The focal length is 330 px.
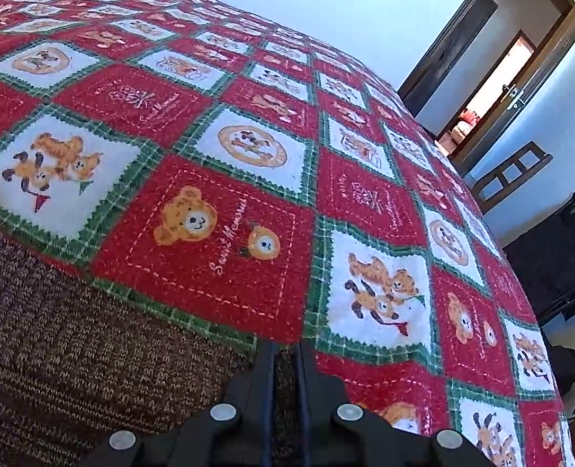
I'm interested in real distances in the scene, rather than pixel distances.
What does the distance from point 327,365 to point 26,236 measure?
5.11 inches

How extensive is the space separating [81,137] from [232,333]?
13.0cm

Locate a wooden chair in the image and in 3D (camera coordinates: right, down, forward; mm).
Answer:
(510, 175), at (1037, -296, 1247)

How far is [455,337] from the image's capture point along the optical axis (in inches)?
6.67

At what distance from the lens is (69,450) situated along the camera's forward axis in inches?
2.30

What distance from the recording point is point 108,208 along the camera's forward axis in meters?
0.125

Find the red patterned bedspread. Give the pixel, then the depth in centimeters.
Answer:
(191, 122), 19.7 centimeters

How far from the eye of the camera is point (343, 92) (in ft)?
1.388

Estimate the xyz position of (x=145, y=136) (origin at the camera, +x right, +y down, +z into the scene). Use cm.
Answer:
(-7.9, -5.6, 16.6)

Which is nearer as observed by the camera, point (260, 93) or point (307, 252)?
point (307, 252)

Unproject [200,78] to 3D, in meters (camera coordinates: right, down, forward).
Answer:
(-0.073, -0.135, 0.252)

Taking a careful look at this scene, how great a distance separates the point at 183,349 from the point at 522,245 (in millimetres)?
1785

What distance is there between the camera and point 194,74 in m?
0.255

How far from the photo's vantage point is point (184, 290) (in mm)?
117

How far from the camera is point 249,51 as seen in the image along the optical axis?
38.8cm

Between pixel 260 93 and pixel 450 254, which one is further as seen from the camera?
pixel 260 93

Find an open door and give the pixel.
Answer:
(541, 69)

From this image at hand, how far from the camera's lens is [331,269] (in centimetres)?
15.9

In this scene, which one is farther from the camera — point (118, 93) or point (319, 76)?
point (319, 76)

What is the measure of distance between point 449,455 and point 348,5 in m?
1.927
